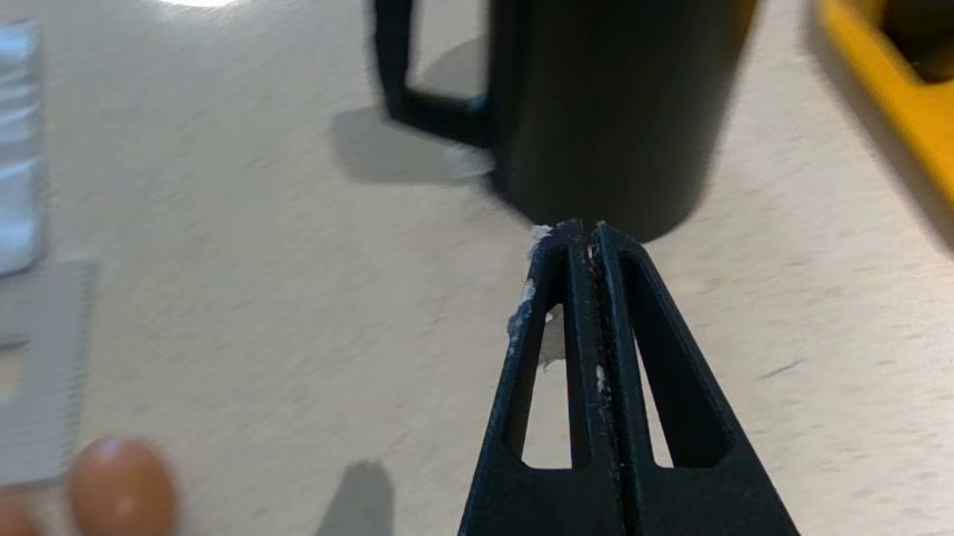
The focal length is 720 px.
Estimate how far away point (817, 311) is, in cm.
39.8
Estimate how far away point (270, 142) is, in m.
0.434
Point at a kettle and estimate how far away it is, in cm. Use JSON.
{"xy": [611, 49], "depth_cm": 29.1}
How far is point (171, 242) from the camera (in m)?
0.399
